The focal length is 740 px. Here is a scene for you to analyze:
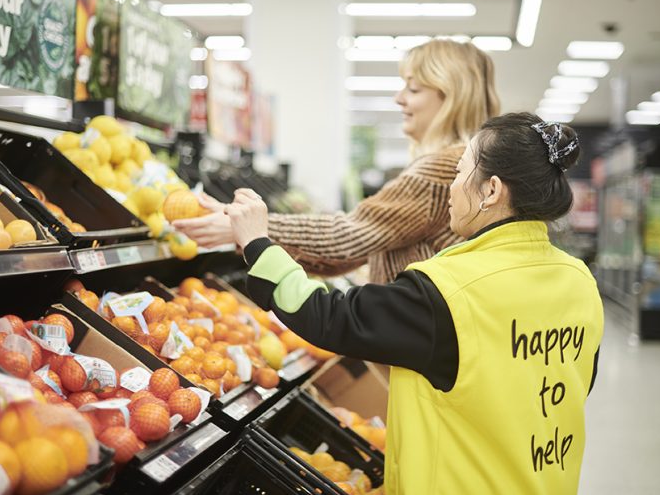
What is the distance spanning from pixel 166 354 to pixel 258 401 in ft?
1.01

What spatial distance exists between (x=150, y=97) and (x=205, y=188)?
0.74m

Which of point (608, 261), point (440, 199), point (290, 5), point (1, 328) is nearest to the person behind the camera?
point (1, 328)

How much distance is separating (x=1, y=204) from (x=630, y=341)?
29.7 ft

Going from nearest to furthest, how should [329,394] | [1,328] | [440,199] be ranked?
[1,328] < [440,199] < [329,394]

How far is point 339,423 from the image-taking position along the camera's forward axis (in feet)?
8.28

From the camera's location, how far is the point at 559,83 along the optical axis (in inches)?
655

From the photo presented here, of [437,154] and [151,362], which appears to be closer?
[151,362]

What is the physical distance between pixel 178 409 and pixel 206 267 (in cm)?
157

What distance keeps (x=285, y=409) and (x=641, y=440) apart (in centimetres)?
362

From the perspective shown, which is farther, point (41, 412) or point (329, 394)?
point (329, 394)

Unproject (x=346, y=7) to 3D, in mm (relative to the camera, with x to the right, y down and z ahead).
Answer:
(216, -3134, 9699)

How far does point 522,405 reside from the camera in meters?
1.57

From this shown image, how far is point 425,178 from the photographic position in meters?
2.38

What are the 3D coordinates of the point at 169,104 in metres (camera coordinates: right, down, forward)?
(-0.79, -0.70, 3.65)

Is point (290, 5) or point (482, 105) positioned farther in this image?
point (290, 5)

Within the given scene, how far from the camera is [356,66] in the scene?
49.8ft

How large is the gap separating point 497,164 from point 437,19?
35.2 ft

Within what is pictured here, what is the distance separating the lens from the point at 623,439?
203 inches

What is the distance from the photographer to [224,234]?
2.24 meters

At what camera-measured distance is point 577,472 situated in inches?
70.1

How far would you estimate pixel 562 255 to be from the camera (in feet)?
5.59

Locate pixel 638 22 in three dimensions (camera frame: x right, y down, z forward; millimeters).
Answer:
(4857, -3542, 11662)
